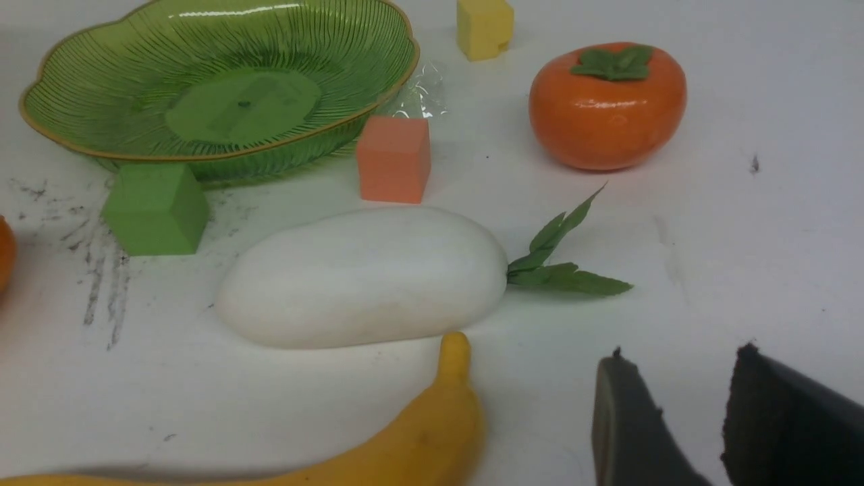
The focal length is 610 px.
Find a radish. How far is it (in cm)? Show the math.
Position in the image: (364, 276)
Edges: (413, 206), (428, 336)
Apparent span = sqrt((428 - 413)**2 + (336 - 206)**2) = 131 px
Real span ~ 6.1 cm
Distance from the camera = focal length * real span / apparent span = 610 * 6.1 / 131 = 28.4 cm
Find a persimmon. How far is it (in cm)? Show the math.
Position in the image: (608, 104)
Edges: (529, 106), (685, 106)
Apparent span = 685 - 529 = 156 px
Real span ~ 8.5 cm
Distance from the camera = focal length * real span / apparent span = 610 * 8.5 / 156 = 33.2 cm
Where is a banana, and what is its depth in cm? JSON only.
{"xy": [405, 445], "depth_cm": 21.8}
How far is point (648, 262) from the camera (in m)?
0.315
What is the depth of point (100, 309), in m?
0.303
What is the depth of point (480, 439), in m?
0.240
